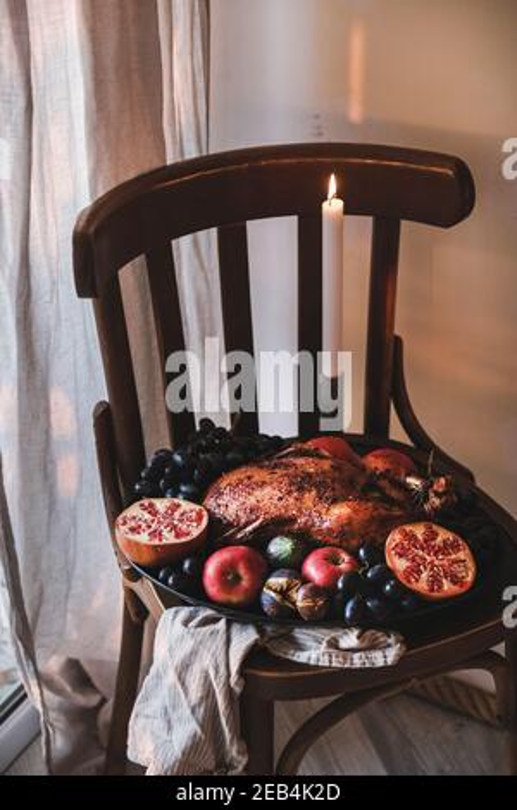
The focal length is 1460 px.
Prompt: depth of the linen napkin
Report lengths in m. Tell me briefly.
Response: Somewhere near 1.37 m.

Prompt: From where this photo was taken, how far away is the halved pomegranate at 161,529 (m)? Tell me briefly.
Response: Looks like 1.46 m.

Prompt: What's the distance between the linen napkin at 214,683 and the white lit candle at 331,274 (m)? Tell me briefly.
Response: I get 0.43 m.

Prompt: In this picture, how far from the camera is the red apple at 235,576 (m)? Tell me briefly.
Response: Looks like 1.41 m.

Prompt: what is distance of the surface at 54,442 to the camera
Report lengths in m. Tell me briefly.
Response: About 1.68 m.

